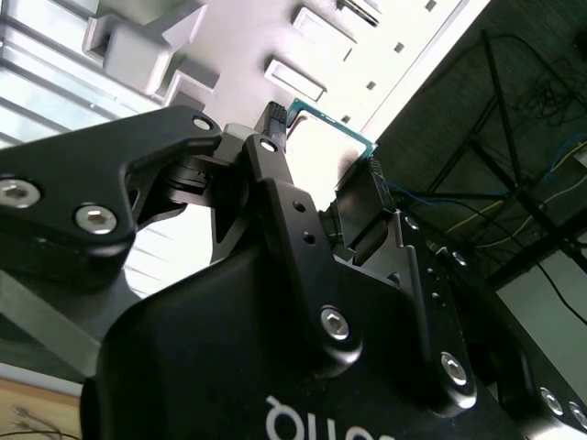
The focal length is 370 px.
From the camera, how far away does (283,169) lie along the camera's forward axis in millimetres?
107

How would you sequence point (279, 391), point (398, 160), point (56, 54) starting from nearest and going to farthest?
point (279, 391), point (56, 54), point (398, 160)

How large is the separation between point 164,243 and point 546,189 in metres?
1.499

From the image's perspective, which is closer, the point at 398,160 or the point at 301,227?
the point at 301,227

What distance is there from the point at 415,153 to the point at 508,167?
1.208ft

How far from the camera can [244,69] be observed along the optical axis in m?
0.328

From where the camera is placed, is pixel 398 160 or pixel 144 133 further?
pixel 398 160

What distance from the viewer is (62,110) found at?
13.98 inches

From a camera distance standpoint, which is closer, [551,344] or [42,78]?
[42,78]

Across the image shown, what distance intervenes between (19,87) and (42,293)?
379 mm

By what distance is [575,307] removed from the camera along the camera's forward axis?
110.1 centimetres

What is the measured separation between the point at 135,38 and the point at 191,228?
0.286 metres

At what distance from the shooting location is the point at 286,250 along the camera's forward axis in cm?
7.8

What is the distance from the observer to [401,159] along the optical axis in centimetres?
133.1

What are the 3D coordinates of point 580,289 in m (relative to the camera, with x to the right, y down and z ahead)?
(0.881, 0.216, 1.097)

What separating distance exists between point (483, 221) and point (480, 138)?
0.371 m

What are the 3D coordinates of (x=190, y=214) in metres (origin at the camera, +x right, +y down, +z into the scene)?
(-0.121, -0.004, 0.435)

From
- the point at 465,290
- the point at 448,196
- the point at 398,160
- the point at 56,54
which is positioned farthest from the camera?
the point at 398,160

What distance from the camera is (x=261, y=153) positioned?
0.107 meters

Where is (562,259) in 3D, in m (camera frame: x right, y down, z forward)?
(0.850, 0.129, 1.126)

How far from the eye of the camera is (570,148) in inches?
51.41

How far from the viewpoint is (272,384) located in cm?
6.1
